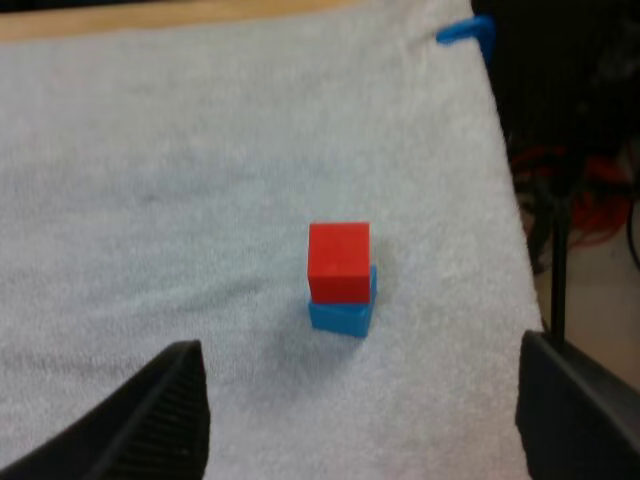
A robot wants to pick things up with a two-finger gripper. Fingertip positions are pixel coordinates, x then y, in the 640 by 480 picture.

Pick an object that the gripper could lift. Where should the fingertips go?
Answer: [[294, 278], [384, 278]]

